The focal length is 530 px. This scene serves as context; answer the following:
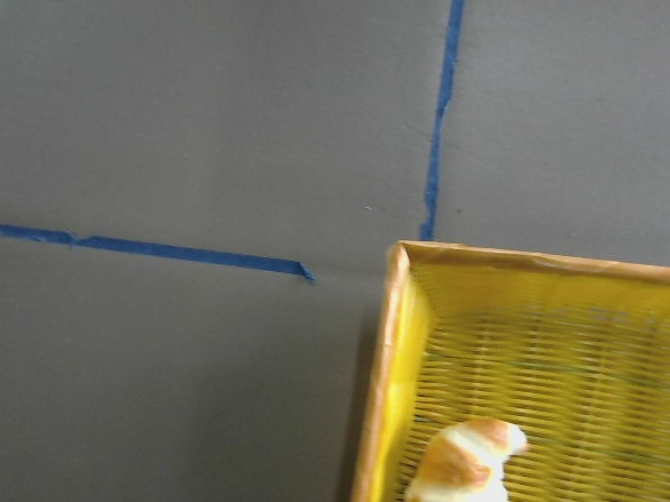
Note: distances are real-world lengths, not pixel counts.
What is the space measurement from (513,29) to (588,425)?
11.80 inches

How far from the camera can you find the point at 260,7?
1.436ft

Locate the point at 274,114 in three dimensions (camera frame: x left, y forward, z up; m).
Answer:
(0.048, 0.420, 0.108)

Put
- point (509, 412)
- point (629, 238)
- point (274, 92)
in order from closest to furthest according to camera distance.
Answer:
point (509, 412)
point (629, 238)
point (274, 92)

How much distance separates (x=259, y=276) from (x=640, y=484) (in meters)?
0.295

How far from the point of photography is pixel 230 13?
1.441ft

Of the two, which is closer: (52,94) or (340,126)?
(340,126)

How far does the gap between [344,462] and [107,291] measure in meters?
0.219

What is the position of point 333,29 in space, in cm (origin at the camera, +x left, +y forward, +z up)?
(0.1, 42.8, 18.0)

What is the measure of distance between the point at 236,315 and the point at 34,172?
0.675ft

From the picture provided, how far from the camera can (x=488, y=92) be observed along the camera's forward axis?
408 mm

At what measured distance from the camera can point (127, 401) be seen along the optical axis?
392 millimetres

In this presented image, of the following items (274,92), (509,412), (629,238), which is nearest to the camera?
(509,412)

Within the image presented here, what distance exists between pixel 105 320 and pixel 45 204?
4.30 inches

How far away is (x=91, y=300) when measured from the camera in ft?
1.335

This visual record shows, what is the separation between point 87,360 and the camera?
1.310 feet

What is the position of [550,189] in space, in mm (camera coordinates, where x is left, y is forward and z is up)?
(-159, 391, 46)

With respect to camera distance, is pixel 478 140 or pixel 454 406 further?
pixel 478 140

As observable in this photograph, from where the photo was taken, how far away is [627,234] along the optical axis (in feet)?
1.249

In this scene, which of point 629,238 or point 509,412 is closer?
point 509,412

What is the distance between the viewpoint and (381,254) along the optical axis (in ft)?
1.290

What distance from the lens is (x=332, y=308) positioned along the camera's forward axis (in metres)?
0.390

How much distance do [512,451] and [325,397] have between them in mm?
129
